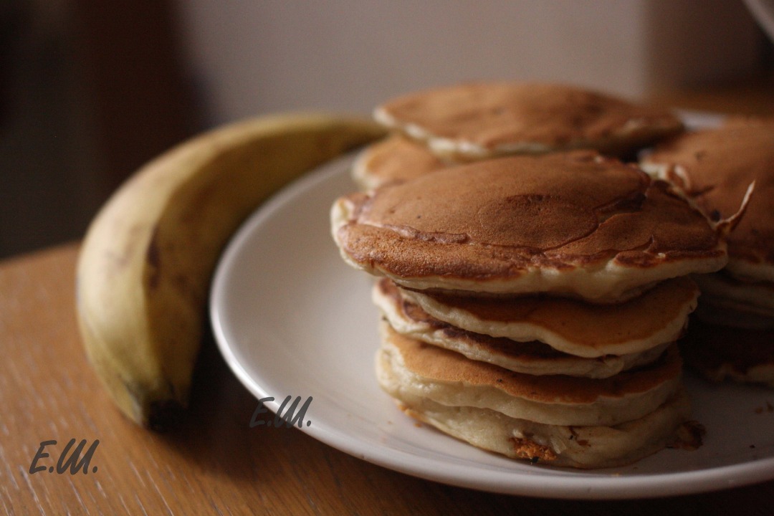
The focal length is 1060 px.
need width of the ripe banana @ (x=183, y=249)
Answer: 1.7 inches
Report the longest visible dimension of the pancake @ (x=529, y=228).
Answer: 3.7 inches
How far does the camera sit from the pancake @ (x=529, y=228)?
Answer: 10.3 inches
